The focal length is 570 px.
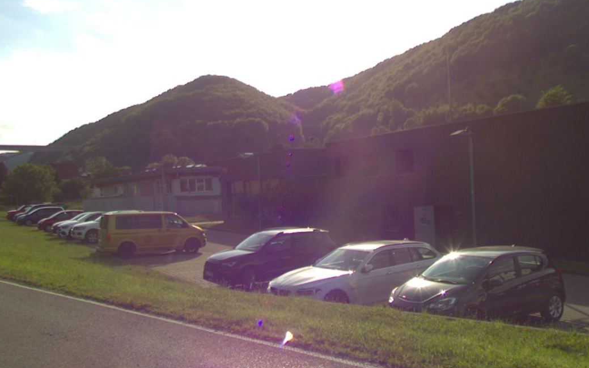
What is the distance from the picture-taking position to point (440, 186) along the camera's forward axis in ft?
86.1

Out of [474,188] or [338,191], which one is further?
[338,191]

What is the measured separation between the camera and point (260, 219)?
35555mm

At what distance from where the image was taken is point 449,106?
39970mm

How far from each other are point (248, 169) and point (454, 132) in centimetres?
1944

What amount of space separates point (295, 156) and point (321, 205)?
4.28m

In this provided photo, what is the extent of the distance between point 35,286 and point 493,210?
19.0 metres

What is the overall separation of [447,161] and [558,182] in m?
5.37

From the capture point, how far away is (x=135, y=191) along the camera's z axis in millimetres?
72793

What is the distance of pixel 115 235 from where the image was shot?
78.2ft

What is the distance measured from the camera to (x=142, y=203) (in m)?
70.3

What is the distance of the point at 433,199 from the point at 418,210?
1.03 metres

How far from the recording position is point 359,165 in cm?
3092

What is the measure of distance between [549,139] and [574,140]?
1040 mm

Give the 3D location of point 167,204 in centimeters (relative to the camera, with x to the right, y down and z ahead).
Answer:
(-1423, 228, 6297)

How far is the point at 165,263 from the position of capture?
906 inches

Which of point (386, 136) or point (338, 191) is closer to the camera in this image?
point (386, 136)

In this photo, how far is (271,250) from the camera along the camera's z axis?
1624cm

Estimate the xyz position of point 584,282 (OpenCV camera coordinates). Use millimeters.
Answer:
(8372, 2756, 16626)

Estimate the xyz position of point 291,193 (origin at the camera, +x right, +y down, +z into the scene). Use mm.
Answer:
(-225, 529, 33635)

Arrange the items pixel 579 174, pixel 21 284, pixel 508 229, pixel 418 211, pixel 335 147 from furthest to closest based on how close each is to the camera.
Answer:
pixel 335 147, pixel 418 211, pixel 508 229, pixel 579 174, pixel 21 284

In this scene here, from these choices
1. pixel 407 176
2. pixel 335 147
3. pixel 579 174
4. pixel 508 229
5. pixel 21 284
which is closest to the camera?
pixel 21 284
